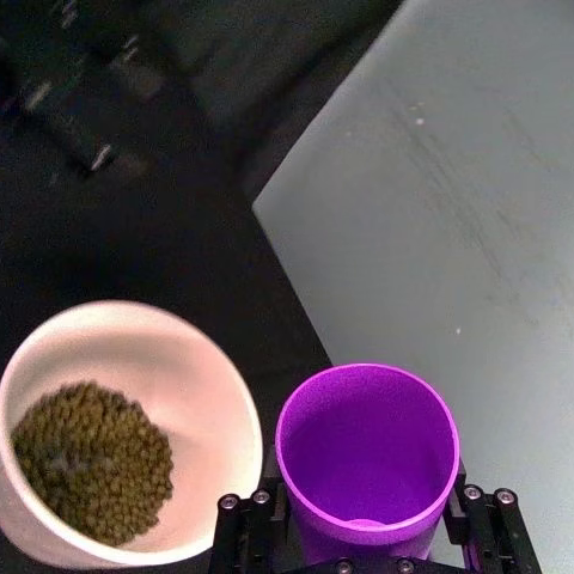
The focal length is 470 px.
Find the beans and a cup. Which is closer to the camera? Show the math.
Beans: pixel (91, 460), depth: about 25.7 cm
Cup: pixel (366, 449), depth: about 16.7 cm
Comparison: 16.7 < 25.7
Answer: cup
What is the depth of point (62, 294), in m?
0.32
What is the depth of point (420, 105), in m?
0.78
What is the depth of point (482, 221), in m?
0.71
